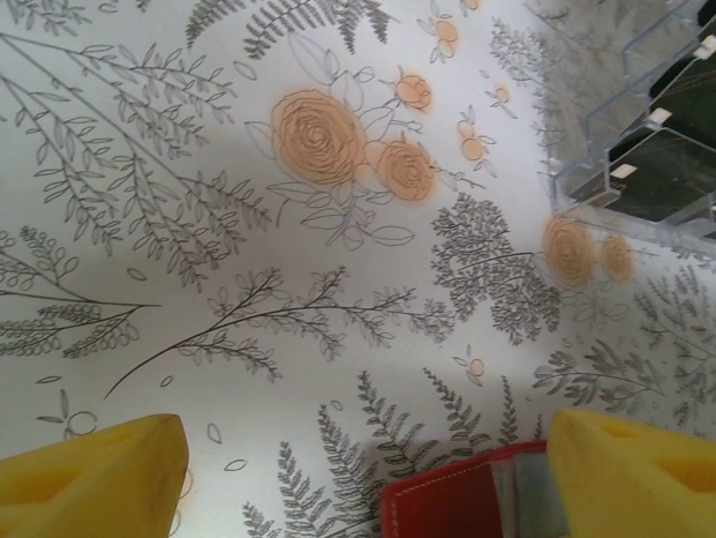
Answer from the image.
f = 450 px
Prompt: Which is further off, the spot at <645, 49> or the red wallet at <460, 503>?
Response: The spot at <645, 49> is farther.

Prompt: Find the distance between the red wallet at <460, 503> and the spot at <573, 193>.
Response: approx 162 mm

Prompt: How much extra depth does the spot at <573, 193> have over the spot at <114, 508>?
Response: My estimate is 164 mm.

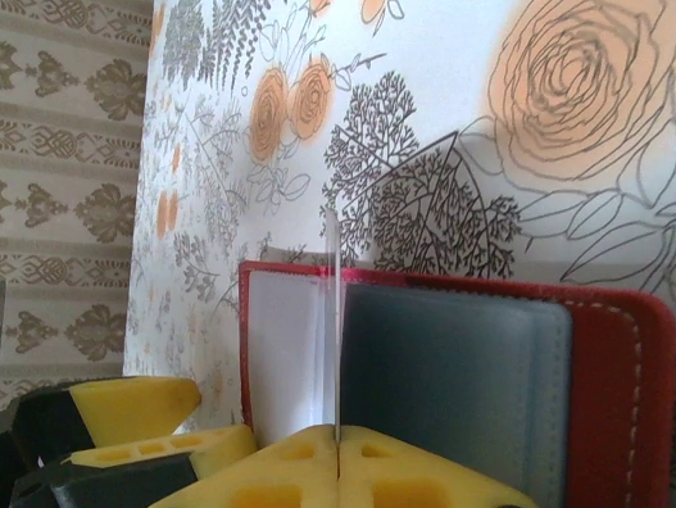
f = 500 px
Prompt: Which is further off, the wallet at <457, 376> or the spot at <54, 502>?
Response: The spot at <54, 502> is farther.

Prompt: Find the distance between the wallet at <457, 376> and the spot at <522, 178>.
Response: approx 39 mm

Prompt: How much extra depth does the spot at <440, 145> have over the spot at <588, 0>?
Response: My estimate is 30 mm.

